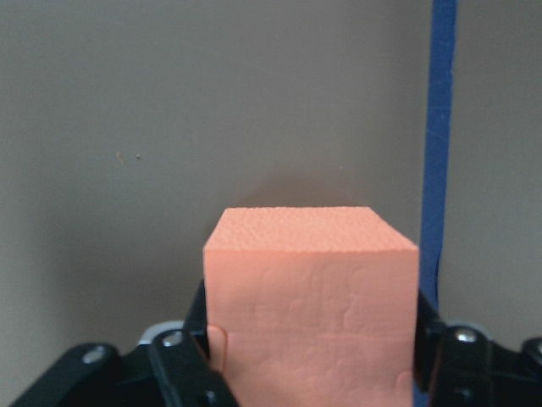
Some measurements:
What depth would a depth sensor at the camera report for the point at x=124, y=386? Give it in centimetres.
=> 10.0 centimeters
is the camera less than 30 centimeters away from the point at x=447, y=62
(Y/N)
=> Y
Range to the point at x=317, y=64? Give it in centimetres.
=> 15.3 centimeters
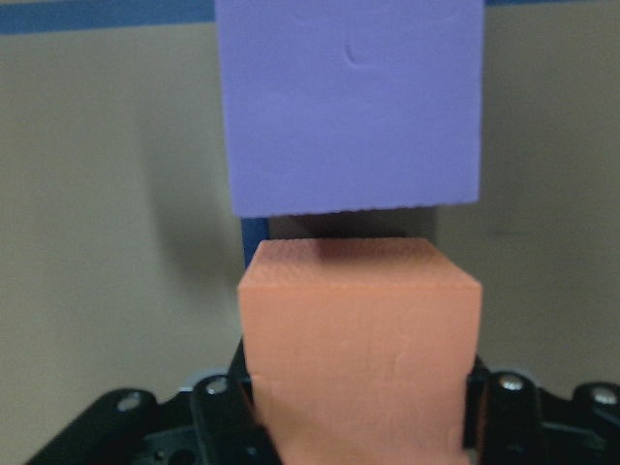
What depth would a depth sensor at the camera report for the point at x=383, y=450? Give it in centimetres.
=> 11.7 centimeters
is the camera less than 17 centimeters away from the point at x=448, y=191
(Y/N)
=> Y
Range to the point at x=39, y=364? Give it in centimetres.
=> 16.5 centimeters
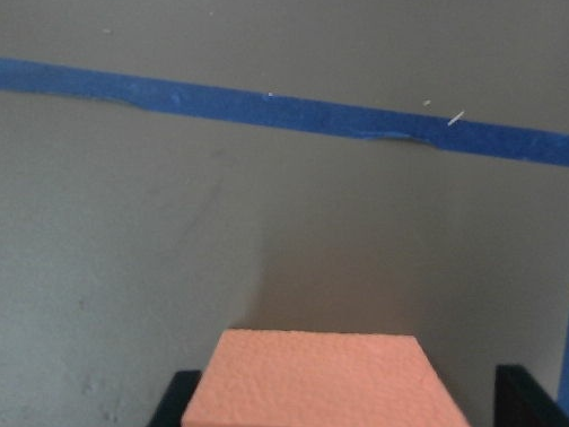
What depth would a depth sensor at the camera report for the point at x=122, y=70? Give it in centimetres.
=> 16.0 centimeters
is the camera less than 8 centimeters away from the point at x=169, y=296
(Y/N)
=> N
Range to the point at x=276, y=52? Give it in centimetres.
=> 15.8 centimeters
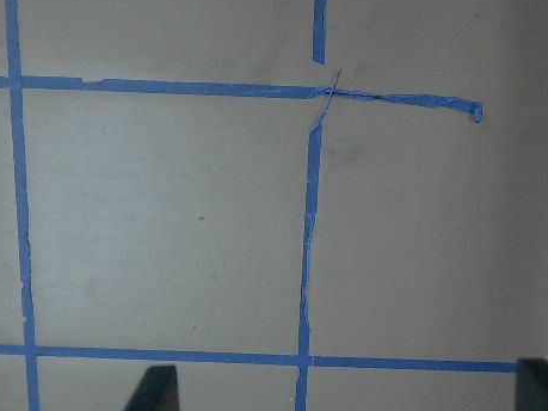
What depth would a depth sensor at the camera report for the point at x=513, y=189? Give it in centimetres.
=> 46.1 centimeters
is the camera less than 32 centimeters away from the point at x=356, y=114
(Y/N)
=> N
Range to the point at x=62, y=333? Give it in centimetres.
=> 51.6 centimeters
